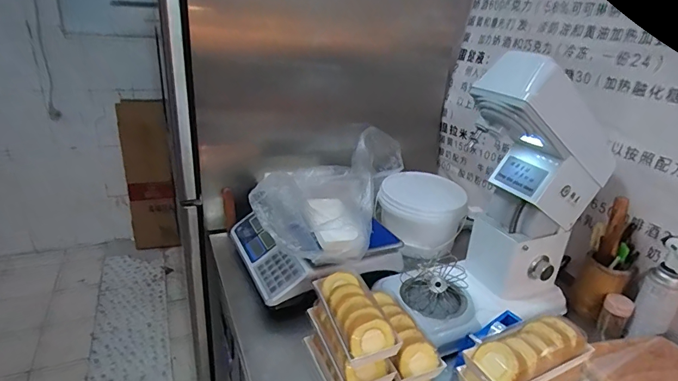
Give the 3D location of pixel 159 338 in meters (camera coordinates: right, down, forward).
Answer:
(-0.776, 0.637, 1.767)

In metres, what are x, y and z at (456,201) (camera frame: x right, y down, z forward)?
(0.303, 0.027, 1.059)

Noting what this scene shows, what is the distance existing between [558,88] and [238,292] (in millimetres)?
810

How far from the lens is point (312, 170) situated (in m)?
1.005

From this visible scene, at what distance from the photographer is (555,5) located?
0.969m

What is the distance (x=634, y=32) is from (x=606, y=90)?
0.382ft

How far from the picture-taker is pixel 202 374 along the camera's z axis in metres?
1.347

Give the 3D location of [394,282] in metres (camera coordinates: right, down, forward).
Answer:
(0.122, 0.204, 0.907)

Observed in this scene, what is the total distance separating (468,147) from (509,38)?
331 mm

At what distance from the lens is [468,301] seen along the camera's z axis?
0.845 m

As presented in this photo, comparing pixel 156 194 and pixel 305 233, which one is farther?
pixel 156 194

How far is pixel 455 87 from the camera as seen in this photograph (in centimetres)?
122.5

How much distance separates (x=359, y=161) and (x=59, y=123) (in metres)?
1.648

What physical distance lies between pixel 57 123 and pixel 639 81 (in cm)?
229.8

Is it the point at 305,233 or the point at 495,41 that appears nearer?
the point at 305,233

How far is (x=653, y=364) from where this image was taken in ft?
2.150

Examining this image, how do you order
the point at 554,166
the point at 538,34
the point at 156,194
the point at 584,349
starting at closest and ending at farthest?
the point at 584,349
the point at 554,166
the point at 538,34
the point at 156,194

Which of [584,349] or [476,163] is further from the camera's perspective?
[476,163]

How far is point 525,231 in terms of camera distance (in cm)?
83.5

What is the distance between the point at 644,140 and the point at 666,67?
141mm

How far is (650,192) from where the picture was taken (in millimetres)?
830

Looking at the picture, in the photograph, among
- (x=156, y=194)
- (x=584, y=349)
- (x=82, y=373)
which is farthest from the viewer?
(x=156, y=194)

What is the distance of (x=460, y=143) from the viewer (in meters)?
1.276
